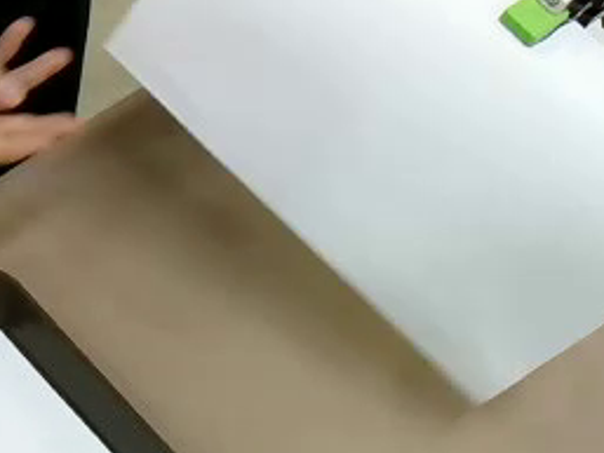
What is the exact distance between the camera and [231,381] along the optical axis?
503 mm

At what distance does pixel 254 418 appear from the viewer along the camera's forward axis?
1.620 feet

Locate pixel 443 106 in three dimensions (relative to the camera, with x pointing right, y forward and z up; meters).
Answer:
(0.070, 0.416, 0.061)

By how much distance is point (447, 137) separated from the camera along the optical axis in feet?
1.373

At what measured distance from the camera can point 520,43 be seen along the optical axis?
1.347ft

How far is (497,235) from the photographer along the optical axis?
42.3 centimetres

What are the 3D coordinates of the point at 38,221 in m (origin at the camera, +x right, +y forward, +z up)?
(-0.168, 0.527, 0.006)

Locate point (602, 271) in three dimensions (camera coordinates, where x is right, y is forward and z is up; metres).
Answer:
(0.152, 0.410, -0.019)

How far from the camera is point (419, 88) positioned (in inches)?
16.47

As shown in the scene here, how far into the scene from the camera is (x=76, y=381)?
0.468 metres

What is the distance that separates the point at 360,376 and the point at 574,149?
20.7cm

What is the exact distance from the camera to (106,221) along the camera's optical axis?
0.539 m

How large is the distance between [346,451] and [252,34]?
25.0cm

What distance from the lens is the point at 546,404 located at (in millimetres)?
552

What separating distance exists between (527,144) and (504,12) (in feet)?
0.218

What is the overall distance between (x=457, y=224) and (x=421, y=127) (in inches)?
2.05
